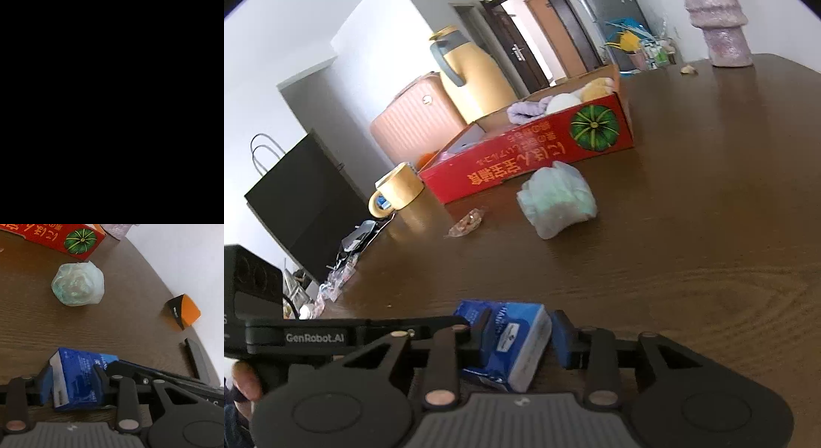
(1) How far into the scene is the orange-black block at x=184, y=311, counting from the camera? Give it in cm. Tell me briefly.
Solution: Roughly 60.2 cm from the viewpoint.
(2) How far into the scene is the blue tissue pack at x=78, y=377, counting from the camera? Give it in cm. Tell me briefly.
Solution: Roughly 14.7 cm from the viewpoint.
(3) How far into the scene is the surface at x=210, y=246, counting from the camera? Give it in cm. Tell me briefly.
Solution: Roughly 61.8 cm from the viewpoint.
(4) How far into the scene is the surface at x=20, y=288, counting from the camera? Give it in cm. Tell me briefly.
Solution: Roughly 20.1 cm from the viewpoint.
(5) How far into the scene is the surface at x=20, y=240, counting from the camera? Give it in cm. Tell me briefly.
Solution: Roughly 25.4 cm from the viewpoint.
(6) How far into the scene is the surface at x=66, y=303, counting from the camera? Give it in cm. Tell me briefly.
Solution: Roughly 23.7 cm from the viewpoint.
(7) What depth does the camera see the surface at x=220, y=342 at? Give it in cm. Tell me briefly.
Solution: The camera is 60.0 cm from the surface at x=220, y=342.
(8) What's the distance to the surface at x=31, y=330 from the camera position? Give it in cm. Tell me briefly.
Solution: Depth: 18.1 cm.
